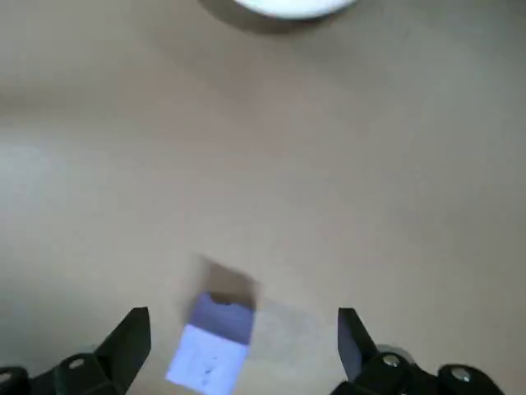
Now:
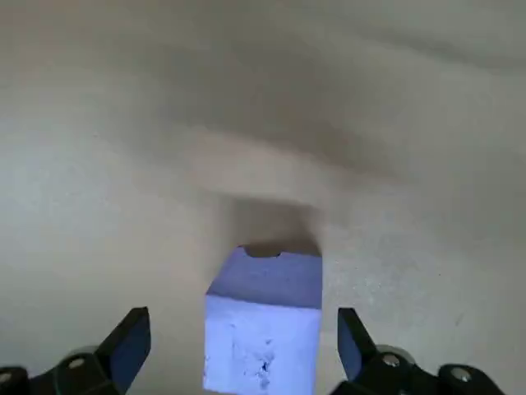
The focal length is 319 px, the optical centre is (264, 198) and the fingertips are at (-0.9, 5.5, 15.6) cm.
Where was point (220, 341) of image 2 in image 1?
[186, 352]
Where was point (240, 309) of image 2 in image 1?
[202, 335]
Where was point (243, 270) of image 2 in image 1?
[208, 310]
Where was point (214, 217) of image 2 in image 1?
[193, 270]
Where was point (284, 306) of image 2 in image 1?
[227, 339]
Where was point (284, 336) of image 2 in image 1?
[224, 356]
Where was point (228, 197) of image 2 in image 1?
[203, 258]
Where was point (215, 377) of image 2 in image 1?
[176, 372]
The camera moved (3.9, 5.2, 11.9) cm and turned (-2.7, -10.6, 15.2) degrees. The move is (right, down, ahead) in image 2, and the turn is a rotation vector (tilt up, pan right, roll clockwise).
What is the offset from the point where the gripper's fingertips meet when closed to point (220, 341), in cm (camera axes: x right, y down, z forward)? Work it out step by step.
In image 1: (186, 352)
Lens distortion: small
Corrected for the turn = (186, 352) rotated by (2.7, 10.6, -15.2) degrees = (286, 339)
Disparity in x = 286 - 220 = 66 px
Pixels from centre = 286 - 264 = 22 px
Depth = (focal length * move right - pixels from centre * move ahead) / disparity = (319 * 3.9 - 22 * 11.9) / 66 = (1244.1 - 261.8) / 66 = 982.3 / 66 = 14.9 cm
Right of the camera = (x - centre x) * depth / focal length = (220 - 264) * 14.9 / 319 = -2.1 cm
Down from the camera = (y - centre y) * depth / focal length = (341 - 198) * 14.9 / 319 = 6.7 cm
Offset = (right, down, depth) - fingertips = (-2.1, 6.7, 14.9) - (-0.9, 5.5, 15.6) = (-1.2, 1.2, -0.7) cm
Would closing now pinch that exact spot? maybe
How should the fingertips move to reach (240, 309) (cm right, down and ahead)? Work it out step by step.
In image 1: (202, 335)
Lens distortion: small
Corrected for the turn = (202, 335) rotated by (2.7, 10.6, -15.2) degrees = (297, 320)
Disparity in x = 297 - 240 = 57 px
Pixels from centre = 297 - 264 = 33 px
Depth = (focal length * move right - pixels from centre * move ahead) / disparity = (319 * 3.9 - 33 * 11.9) / 57 = (1244.1 - 392.7) / 57 = 851.4 / 57 = 14.9 cm
Right of the camera = (x - centre x) * depth / focal length = (240 - 264) * 14.9 / 319 = -1.1 cm
Down from the camera = (y - centre y) * depth / focal length = (309 - 198) * 14.9 / 319 = 5.2 cm
Offset = (right, down, depth) - fingertips = (-1.1, 5.2, 14.9) - (-0.9, 5.5, 15.6) = (-0.2, -0.3, -0.7) cm
Would closing now pinch that exact spot? yes
